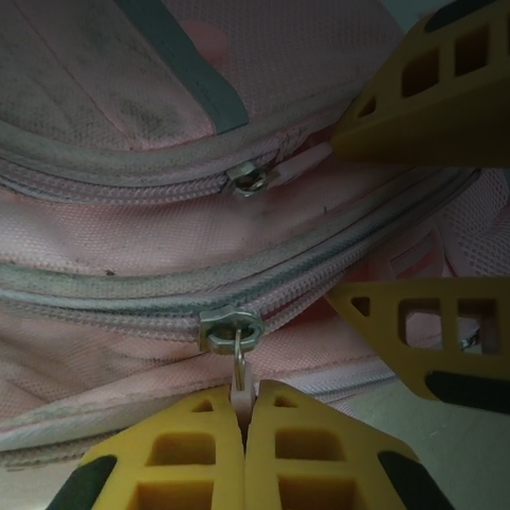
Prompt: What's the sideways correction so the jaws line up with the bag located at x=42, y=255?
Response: left 1.5 inches

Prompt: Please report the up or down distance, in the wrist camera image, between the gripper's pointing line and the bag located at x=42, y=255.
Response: up 1.5 inches

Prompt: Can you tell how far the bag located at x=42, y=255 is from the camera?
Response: 3.1 inches

